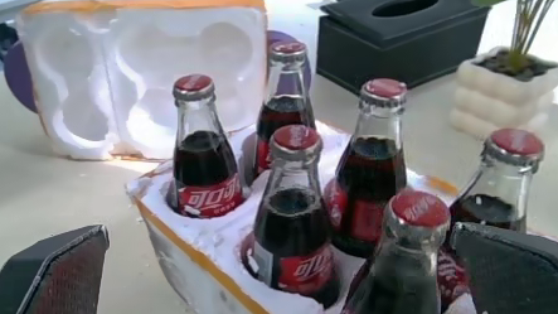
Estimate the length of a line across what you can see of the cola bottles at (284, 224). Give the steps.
Actual size: about 9.7 cm
Edges: (273, 133), (293, 291)
Size in the image = sqrt((293 - 273)^2 + (291 - 133)^2) = 159 px
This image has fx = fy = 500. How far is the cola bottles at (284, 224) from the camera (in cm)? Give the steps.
Depth = focal length * actual size / size in the image = 500 * 9.7 / 159 = 30.5 cm
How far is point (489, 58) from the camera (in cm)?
59.2
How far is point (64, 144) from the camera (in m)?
0.569
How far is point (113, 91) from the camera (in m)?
0.528
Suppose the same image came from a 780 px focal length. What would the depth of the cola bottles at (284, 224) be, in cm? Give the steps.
Depth = focal length * actual size / size in the image = 780 * 9.7 / 159 = 47.6 cm
